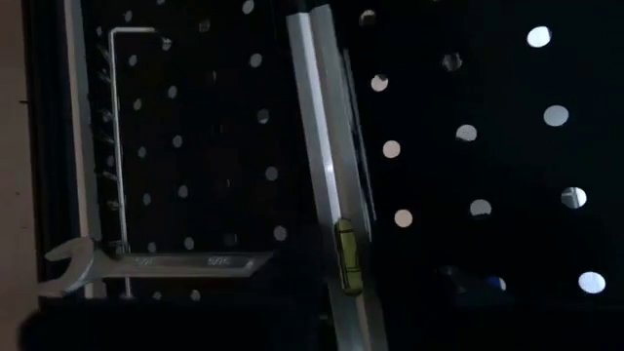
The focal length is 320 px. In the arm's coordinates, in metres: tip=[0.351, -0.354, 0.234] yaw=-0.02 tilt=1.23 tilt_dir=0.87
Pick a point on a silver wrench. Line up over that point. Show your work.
Silver wrench: at (94, 266)
Spot straight below the gripper: (35, 277)
Gap right in the picture ≈ -0.017 m (measured in the arm's xy plane; from this camera angle, the point appears right of the landing spot)
Gap up in the picture ≈ -0.004 m
Picture right, in the arm's axes = (cos(yaw), sin(yaw)) = (cos(-0.02), sin(-0.02)) = (1.000, -0.020)
Picture up, in the arm's axes = (-sin(yaw), cos(yaw)) = (0.020, 1.000)
Move = gap right × picture right + gap up × picture up = -0.017 × (1.000, -0.020) + (-0.004) × (0.020, 1.000) = (-0.017, -0.004) m
Goal = tip + move = (0.351, -0.354) + (-0.017, -0.004) = (0.334, -0.358) m
Distance to move = √((-0.017)² + (-0.004)²) = 0.017 m
Lined up already (within 0.02 m)? 0.017 < 0.02, so yes
